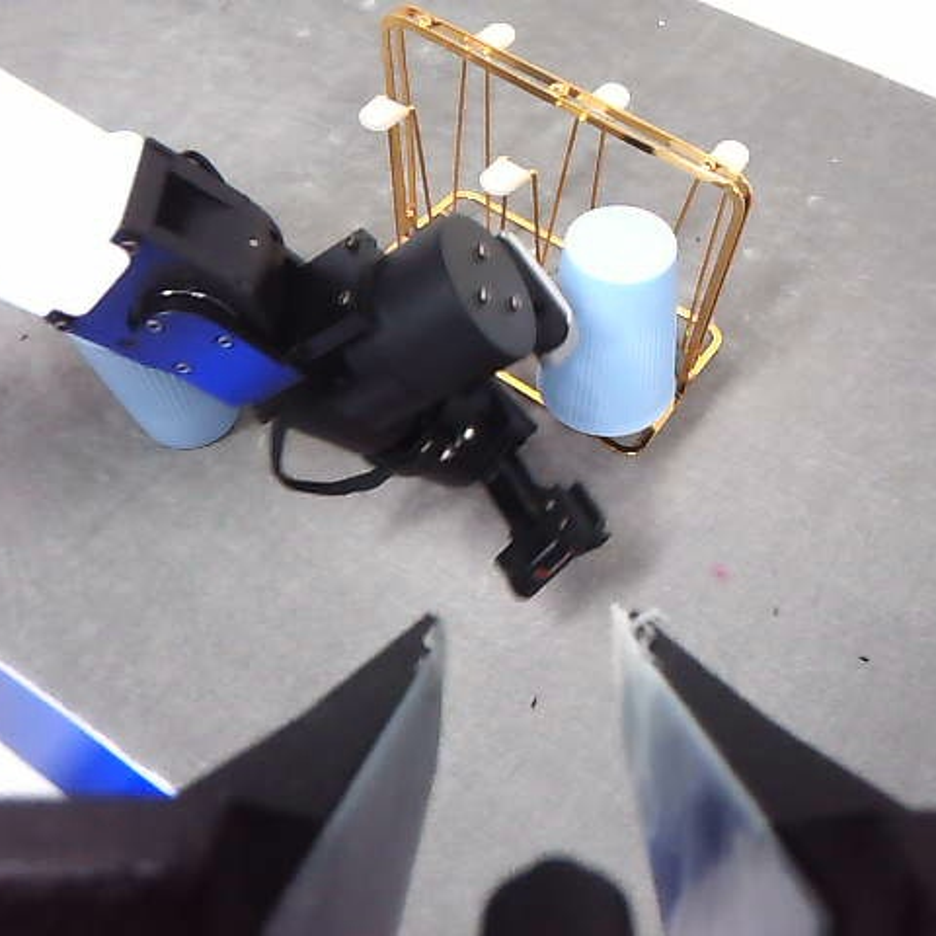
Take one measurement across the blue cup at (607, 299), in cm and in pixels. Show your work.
Real size: about 12.5 cm
Endpoints: (607, 207), (607, 435)
Size in the image = 435 - 207 = 228 px
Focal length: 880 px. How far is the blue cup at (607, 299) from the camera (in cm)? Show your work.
Depth = focal length * real size / size in the image = 880 * 12.5 / 228 = 48.2 cm
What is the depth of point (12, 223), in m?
0.272
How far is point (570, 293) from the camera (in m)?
0.436
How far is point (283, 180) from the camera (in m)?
0.638
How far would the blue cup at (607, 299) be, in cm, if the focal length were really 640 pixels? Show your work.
Depth = focal length * real size / size in the image = 640 * 12.5 / 228 = 35.1 cm
